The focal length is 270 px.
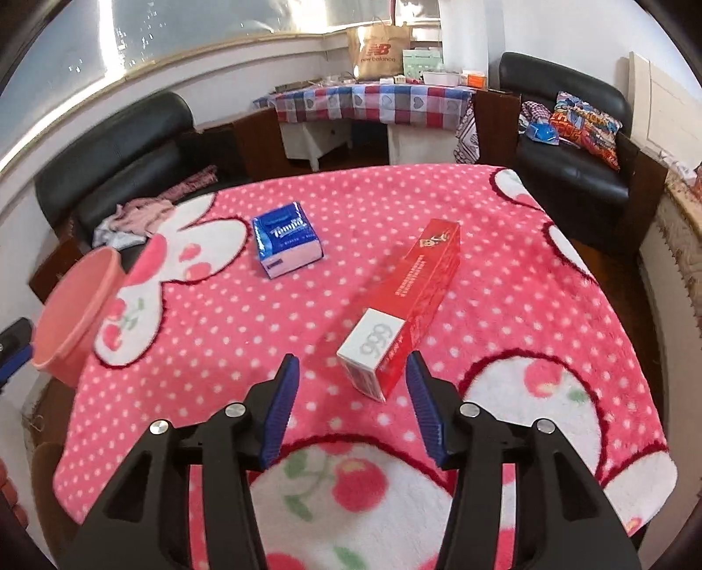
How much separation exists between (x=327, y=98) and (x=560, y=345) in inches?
56.00

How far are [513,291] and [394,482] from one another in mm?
166

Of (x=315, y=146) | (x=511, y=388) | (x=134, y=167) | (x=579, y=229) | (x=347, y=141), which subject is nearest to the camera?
(x=511, y=388)

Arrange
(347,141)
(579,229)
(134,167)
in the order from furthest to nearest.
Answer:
(347,141), (579,229), (134,167)

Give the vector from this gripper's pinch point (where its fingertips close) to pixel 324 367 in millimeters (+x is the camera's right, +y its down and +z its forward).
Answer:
(-19, 14, 41)

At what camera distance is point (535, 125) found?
0.771m

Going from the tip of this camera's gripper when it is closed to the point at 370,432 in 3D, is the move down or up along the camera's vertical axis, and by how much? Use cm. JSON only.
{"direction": "down", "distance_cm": 4.5}

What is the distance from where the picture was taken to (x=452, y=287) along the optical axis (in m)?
0.203

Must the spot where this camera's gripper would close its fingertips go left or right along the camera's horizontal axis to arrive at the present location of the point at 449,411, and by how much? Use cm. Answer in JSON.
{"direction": "right", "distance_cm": 3.0}

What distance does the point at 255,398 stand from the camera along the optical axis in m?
0.081

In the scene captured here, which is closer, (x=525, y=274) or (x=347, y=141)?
(x=525, y=274)

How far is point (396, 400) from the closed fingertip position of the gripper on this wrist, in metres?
0.044

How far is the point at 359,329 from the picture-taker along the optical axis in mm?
142

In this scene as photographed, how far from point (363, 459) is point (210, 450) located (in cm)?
9.8

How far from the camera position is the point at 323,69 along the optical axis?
65.43 inches

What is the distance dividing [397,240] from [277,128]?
30.12 inches

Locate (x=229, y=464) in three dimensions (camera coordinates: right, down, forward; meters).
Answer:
(-0.030, 0.043, 0.051)

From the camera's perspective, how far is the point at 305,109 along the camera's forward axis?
1220 mm

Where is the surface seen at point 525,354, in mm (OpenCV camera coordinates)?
(118, 45, 154)

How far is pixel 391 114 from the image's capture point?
1037 millimetres

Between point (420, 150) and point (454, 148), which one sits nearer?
point (454, 148)

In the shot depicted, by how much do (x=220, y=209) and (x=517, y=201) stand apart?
1.238 feet

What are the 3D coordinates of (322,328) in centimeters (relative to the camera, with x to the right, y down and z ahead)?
(-2.1, 2.8, 19.2)

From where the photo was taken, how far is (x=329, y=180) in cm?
31.7

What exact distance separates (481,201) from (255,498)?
1.101 feet

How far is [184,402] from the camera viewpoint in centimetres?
15.6

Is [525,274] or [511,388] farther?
[525,274]
